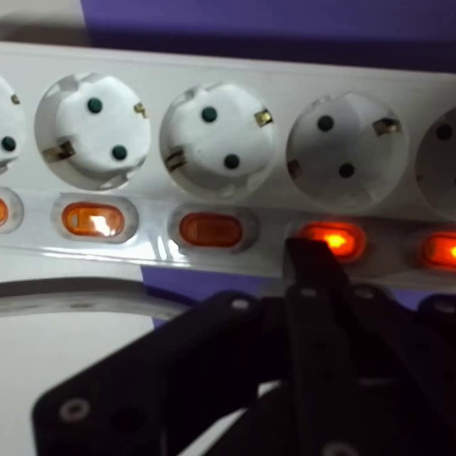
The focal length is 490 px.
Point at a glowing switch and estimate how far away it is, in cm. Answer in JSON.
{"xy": [345, 240], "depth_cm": 17.0}
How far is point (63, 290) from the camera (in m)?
0.222
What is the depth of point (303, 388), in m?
0.085
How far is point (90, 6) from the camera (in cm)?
18.8
